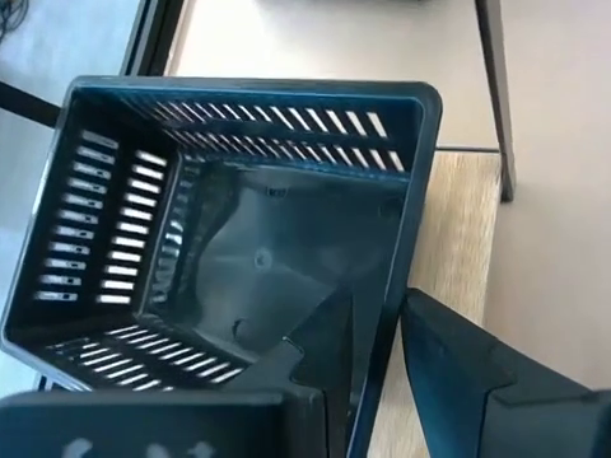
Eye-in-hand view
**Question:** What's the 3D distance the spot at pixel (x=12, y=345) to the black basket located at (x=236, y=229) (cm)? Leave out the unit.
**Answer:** 9.5

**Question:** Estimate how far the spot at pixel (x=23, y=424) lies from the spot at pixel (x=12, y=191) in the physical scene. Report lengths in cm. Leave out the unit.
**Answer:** 217.4

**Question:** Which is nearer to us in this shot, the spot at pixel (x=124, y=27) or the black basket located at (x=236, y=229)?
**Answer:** black basket located at (x=236, y=229)

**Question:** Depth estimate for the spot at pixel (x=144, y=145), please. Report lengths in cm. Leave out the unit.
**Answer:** 19.3

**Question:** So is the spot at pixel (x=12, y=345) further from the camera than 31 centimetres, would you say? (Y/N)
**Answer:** N.

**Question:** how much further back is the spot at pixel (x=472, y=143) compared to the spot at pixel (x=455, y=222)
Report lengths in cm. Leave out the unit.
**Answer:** 4.5

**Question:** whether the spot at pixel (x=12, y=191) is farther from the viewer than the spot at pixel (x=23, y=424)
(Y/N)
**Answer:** Y.

